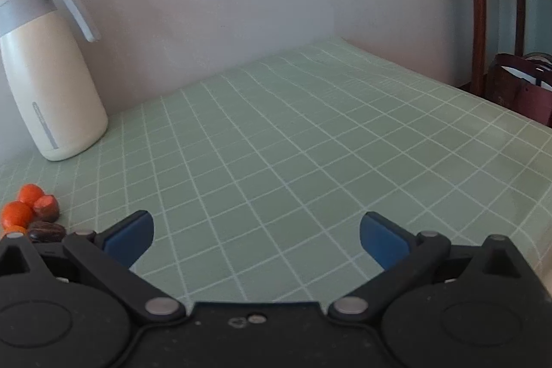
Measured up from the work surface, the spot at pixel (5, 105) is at 9.6 cm.
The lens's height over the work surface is 18.0 cm.
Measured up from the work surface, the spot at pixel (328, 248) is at 0.0 cm.
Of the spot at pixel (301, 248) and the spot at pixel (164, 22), the spot at pixel (164, 22) is higher.
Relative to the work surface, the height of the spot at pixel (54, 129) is 5.3 cm.
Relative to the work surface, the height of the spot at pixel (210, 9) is 11.6 cm.
